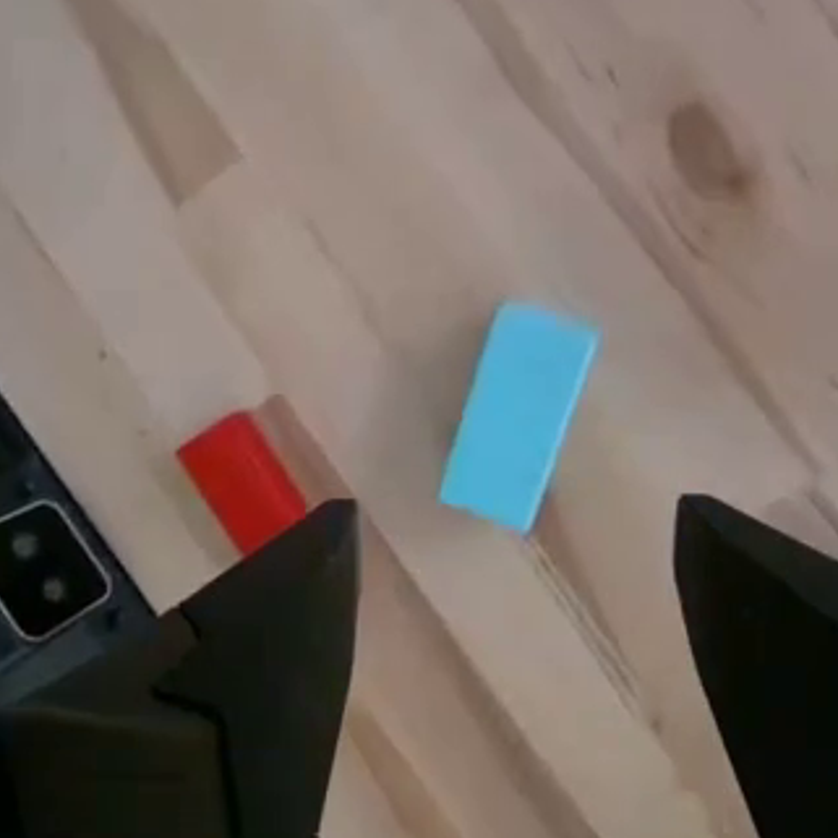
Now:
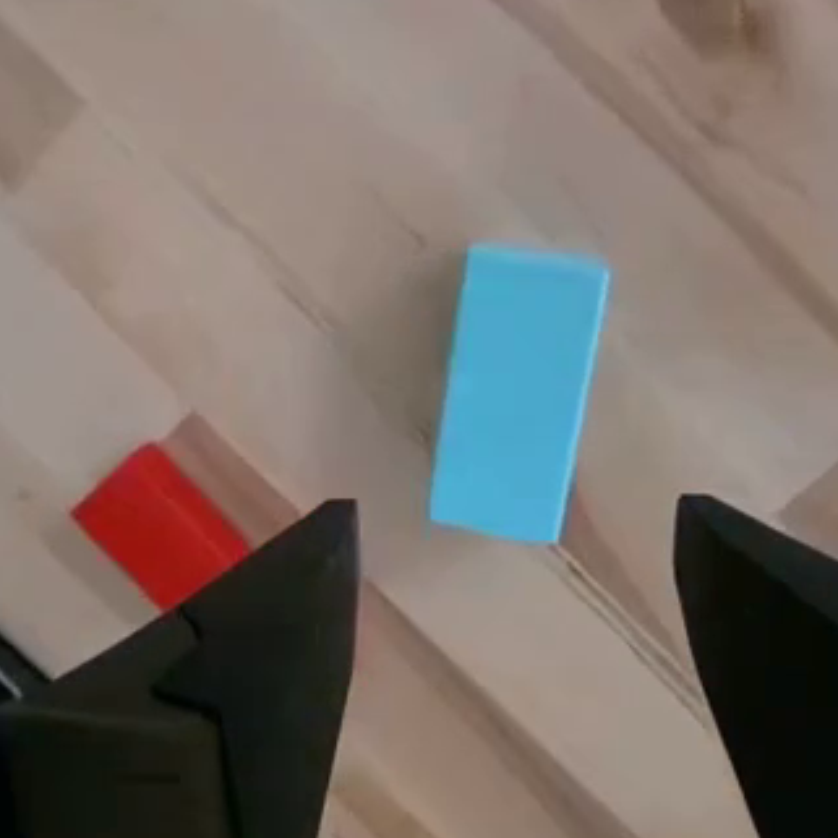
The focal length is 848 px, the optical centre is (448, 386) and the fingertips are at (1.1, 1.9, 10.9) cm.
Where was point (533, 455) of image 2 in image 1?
[520, 462]
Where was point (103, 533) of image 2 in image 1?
[197, 473]
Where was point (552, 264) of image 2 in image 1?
[558, 325]
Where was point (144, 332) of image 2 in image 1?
[253, 328]
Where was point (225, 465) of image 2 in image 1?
[297, 438]
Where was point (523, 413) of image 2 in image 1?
[517, 430]
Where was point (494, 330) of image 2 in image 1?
[507, 367]
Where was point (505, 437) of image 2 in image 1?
[502, 445]
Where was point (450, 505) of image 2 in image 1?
[456, 492]
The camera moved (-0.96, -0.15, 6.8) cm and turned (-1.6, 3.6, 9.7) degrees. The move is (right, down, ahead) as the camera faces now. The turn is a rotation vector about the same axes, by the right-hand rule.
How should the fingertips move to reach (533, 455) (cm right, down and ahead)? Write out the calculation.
Match in image 1: (520, 462)
Lens distortion: small
Corrected for the turn = (520, 462) rotated by (1.6, -3.6, -9.7) degrees = (476, 429)
Shift in x = 476 − 533 = -57 px
Pixels from centre = 476 − 448 = 28 px
Depth = (focal length × move right − pixels from centre × move ahead) ÷ shift = (848 × (-0.96) − 28 × 6.8) ÷ (-57) = (-814.08 − 190.4) ÷ (-57) = -1004.48 ÷ (-57) = 17.6 cm
Right of the camera = (x − centre x) × depth ÷ focal length = (533 − 448) × 17.6 ÷ 848 = 1.8 cm
Down from the camera = (y − centre y) × depth ÷ focal length = (455 − 386) × 17.6 ÷ 848 = 1.4 cm
From the fingertips = (right, down, depth) − fingertips = (1.8, 1.4, 17.6) − (1.1, 1.9, 10.9) = (0.7, -0.5, 6.7) cm
Would the fingertips close on that exact spot? no
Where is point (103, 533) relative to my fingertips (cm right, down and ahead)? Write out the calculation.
Match in image 1: (197, 473)
Lens distortion: small
Corrected for the turn = (197, 473) rotated by (1.6, -3.6, -9.7) degrees = (156, 497)
Shift in x = 156 − 103 = 53 px
Pixels from centre = 156 − 448 = -292 px
Depth = (focal length × move right − pixels from centre × move ahead) ÷ shift = (848 × (-0.96) − (-292) × 6.8) ÷ 53 = (-814.08 − (-1985.6)) ÷ 53 = 1171.52 ÷ 53 = 22.1 cm
Right of the camera = (x − centre x) × depth ÷ focal length = (103 − 448) × 22.1 ÷ 848 = -9.0 cm
Down from the camera = (y − centre y) × depth ÷ focal length = (533 − 386) × 22.1 ÷ 848 = 3.8 cm
From the fingertips = (right, down, depth) − fingertips = (-9.0, 3.8, 22.1) − (1.1, 1.9, 10.9) = (-10.1, 1.9, 11.2) cm
Would the fingertips close on that exact spot? no
